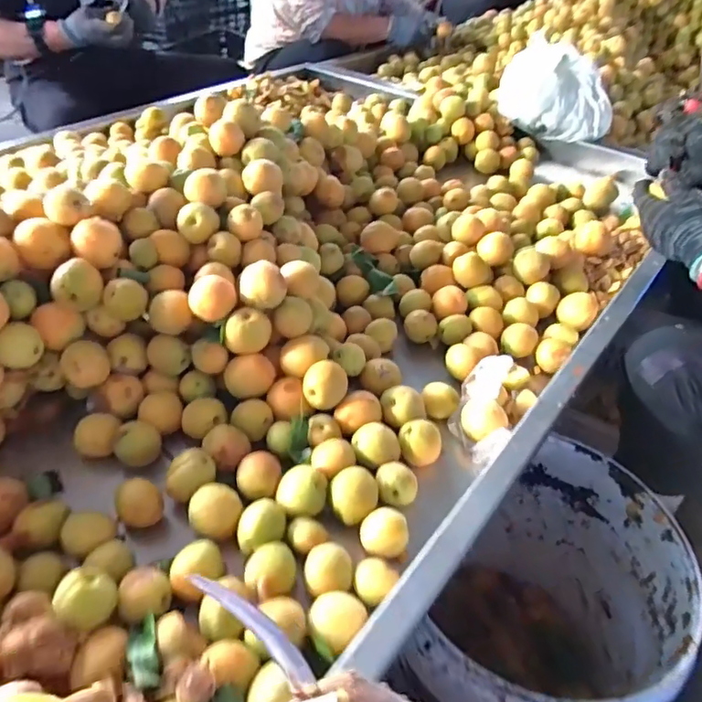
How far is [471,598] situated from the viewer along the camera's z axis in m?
0.808

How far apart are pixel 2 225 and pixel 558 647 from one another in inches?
32.25

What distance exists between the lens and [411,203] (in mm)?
958

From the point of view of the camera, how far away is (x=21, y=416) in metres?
0.583

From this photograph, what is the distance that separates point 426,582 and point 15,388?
43.1cm

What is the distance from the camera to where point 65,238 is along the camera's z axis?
58.9 cm

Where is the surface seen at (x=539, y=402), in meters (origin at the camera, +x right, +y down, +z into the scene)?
(0.195, 0.053, 0.578)

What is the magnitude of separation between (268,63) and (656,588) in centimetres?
168.5

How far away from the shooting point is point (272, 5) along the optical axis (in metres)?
1.665

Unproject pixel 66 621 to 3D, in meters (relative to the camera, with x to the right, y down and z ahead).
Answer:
(-0.202, 0.191, 0.397)

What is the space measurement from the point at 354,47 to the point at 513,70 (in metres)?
0.650

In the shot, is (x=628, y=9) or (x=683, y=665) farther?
(x=628, y=9)

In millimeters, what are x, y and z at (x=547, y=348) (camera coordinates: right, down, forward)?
(240, -3, 688)

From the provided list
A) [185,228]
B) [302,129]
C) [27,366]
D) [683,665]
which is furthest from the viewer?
[302,129]

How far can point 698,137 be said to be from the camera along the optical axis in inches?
27.85

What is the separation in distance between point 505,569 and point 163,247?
0.646 meters

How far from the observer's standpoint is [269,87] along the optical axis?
1297 mm

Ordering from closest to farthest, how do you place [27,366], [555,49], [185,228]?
[27,366] → [185,228] → [555,49]

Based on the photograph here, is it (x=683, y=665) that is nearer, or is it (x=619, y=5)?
(x=683, y=665)

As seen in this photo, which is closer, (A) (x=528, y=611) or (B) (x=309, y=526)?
(B) (x=309, y=526)

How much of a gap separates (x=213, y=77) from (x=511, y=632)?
53.33 inches

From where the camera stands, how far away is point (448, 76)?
1318 mm

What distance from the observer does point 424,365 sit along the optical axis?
0.753 m
